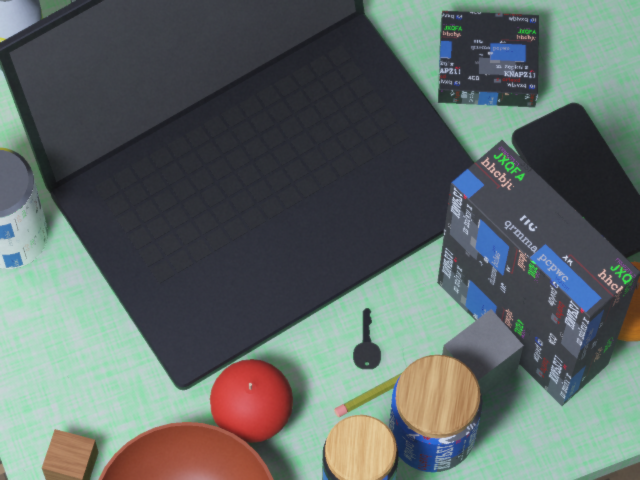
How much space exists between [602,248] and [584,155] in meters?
0.275

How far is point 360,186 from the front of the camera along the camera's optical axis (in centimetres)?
207.9

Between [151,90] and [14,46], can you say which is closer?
[14,46]

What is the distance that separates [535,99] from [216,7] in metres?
0.307

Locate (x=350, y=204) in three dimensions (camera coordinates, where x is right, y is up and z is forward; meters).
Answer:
(0.027, 0.032, 2.072)

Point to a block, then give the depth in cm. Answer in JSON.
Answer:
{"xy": [69, 457], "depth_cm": 195.5}

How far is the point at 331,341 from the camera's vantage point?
2034 mm

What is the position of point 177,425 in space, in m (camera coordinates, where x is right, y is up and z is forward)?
(-0.119, -0.155, 1.945)

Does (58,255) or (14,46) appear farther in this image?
(58,255)

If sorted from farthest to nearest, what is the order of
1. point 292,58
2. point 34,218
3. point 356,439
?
point 292,58, point 34,218, point 356,439

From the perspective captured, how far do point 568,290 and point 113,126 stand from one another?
468mm

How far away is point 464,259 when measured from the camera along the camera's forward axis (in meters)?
1.955

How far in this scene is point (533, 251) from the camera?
1.833 m

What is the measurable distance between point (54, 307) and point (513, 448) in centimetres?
42.0

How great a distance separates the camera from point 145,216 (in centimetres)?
206.5

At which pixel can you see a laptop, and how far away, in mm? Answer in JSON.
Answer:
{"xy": [230, 160], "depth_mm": 2087}

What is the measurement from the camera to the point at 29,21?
80.06 inches

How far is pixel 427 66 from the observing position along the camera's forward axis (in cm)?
213.9

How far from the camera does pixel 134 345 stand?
6.667ft
